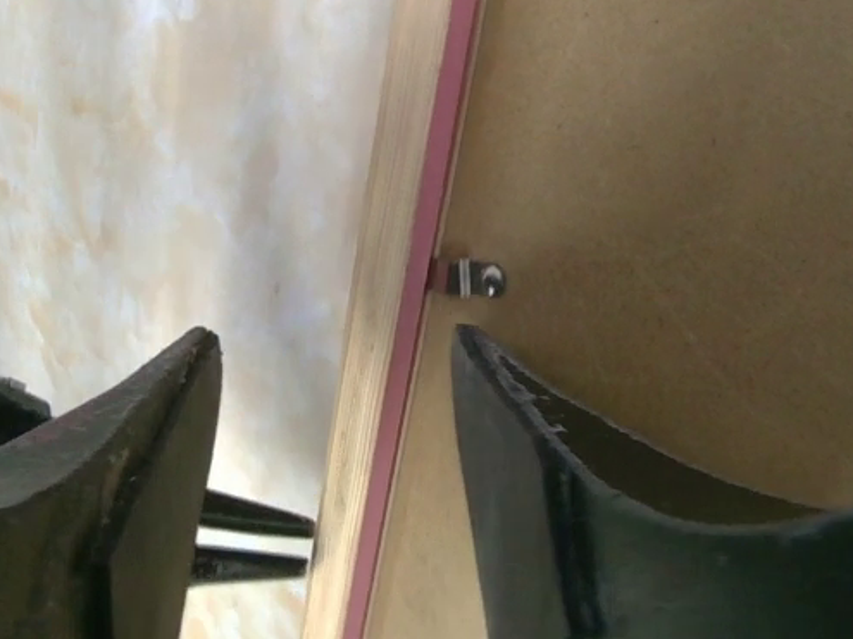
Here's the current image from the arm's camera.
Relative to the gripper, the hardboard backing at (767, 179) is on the right.
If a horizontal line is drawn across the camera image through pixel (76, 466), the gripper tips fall above it.
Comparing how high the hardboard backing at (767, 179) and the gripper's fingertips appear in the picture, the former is higher.
